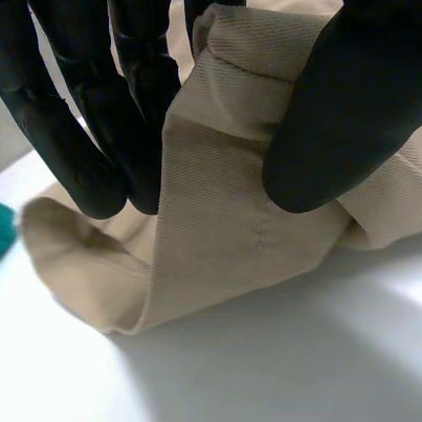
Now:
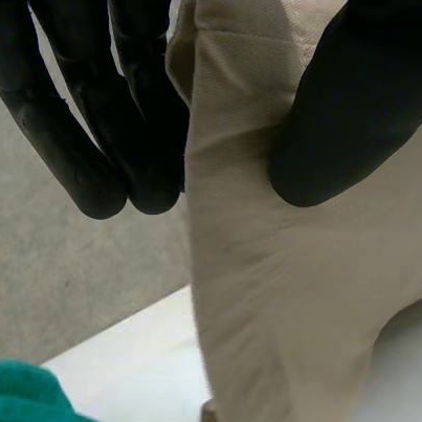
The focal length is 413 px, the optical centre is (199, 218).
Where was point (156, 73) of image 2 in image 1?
moved
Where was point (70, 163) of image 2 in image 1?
on the gripper
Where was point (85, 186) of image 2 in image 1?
on the gripper
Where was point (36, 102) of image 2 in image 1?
on the gripper
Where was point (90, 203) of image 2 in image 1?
on the gripper
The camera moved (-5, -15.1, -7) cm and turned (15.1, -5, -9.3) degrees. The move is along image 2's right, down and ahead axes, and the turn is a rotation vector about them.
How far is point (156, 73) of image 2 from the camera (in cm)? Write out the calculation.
Same point in image 1: it moved, so can't triangulate
Depth by eye: about 13.2 cm
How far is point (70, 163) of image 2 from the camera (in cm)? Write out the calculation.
Same point in image 1: it moves with the camera, so can't triangulate
Depth by eye: about 12.0 cm
